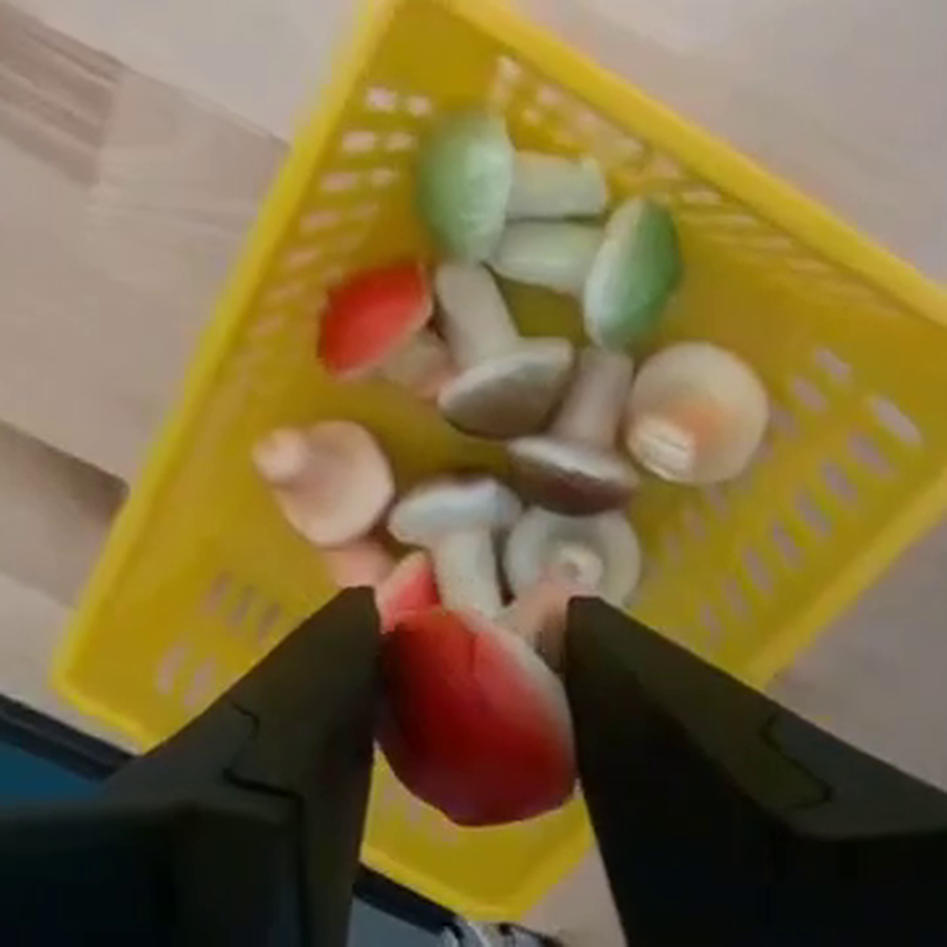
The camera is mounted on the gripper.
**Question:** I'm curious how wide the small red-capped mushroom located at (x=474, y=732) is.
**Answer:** 20mm

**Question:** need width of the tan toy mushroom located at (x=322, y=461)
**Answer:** 25mm

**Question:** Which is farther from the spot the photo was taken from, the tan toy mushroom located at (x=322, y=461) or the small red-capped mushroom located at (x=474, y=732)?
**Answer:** the tan toy mushroom

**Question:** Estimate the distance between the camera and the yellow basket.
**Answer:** 139mm

